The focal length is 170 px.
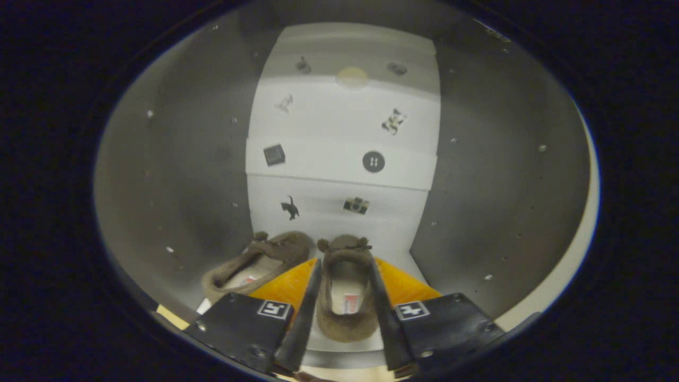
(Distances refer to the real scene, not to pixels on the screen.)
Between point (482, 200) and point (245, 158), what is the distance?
380 millimetres

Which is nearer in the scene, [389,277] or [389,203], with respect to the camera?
[389,277]

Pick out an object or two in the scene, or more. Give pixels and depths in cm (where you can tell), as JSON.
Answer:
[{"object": "dark square", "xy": [274, 155], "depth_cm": 27.9}, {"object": "black cat", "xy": [289, 207], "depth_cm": 31.2}, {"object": "brown fuzzy shoe", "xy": [344, 286]}, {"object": "white cabinet", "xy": [344, 122], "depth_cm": 26.6}]

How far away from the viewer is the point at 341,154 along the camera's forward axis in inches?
11.12

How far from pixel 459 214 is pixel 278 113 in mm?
347

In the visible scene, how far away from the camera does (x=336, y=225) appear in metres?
0.32

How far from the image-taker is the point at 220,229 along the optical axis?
0.22 metres

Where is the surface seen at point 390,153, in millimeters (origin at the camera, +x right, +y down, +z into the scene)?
(80, -89, 283)

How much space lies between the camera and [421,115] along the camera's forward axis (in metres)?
0.26

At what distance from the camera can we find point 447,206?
0.24m

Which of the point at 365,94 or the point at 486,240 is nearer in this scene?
the point at 486,240

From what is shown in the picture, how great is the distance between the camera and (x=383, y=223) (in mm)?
325

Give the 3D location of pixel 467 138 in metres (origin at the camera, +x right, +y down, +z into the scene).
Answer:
(0.180, -0.100, 0.194)

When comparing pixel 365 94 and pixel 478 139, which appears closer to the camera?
pixel 478 139

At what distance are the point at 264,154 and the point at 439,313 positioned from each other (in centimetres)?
32.8

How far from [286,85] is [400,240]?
1.359 feet

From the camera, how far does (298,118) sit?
261 millimetres

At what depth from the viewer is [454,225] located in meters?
0.22
